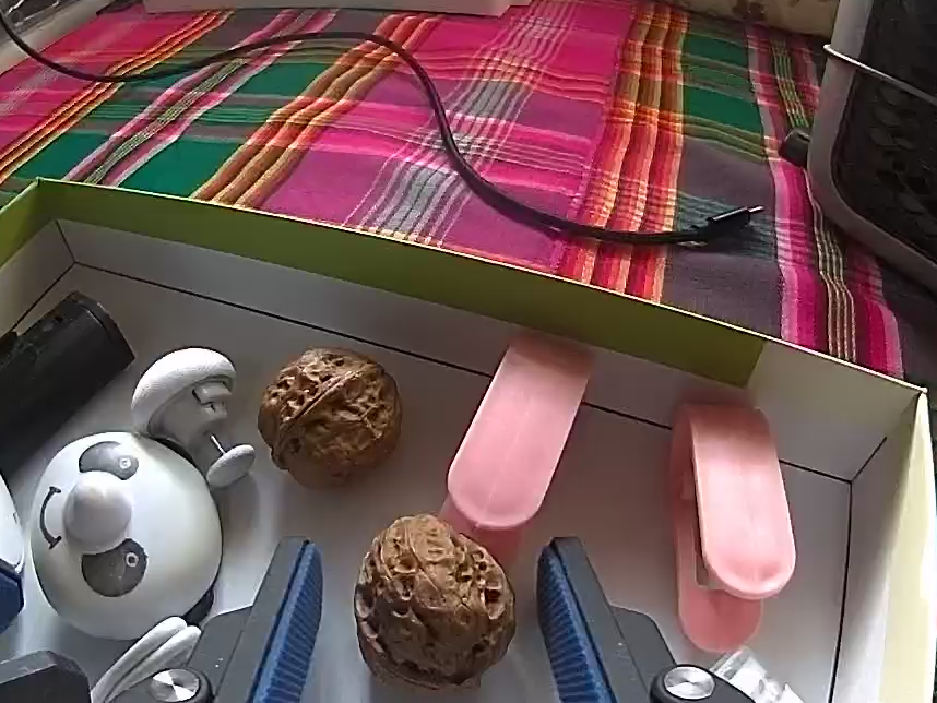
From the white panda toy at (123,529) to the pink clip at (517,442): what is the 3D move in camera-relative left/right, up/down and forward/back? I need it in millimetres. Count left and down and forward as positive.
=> (-74, -17, +4)
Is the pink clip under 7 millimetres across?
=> no
